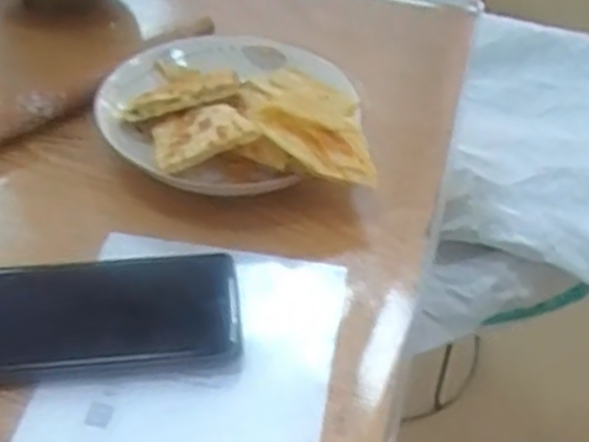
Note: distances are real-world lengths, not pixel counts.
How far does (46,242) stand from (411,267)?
225 mm

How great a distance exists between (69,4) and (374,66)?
26.5cm

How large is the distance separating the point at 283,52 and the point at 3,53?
0.23 m

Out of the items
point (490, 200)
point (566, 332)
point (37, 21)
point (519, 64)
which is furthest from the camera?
point (566, 332)

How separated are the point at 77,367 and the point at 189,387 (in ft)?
0.19

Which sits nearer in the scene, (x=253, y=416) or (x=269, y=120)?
(x=253, y=416)

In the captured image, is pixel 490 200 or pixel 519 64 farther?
pixel 519 64

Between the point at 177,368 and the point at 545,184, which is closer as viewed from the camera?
the point at 177,368

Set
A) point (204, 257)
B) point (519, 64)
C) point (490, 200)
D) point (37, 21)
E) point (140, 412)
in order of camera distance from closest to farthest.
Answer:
point (140, 412)
point (204, 257)
point (37, 21)
point (490, 200)
point (519, 64)

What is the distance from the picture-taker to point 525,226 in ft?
2.76

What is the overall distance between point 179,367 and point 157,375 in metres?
0.01

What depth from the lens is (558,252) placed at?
0.80 m

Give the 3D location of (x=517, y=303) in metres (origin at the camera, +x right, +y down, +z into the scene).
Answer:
(0.232, 0.085, 0.843)

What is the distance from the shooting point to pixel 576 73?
106.7 cm

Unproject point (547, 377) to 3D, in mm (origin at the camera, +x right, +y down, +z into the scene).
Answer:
(431, 266, 1383)

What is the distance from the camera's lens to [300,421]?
16.25 inches

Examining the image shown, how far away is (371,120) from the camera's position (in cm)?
56.8

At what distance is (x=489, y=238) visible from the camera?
837 millimetres

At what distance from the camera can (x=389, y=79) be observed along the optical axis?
2.034ft

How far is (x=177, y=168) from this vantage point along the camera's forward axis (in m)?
0.51

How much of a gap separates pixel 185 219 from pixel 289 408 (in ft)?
0.49

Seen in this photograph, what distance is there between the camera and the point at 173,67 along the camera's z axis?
22.91 inches

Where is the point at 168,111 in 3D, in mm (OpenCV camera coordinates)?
(-84, -73, 545)
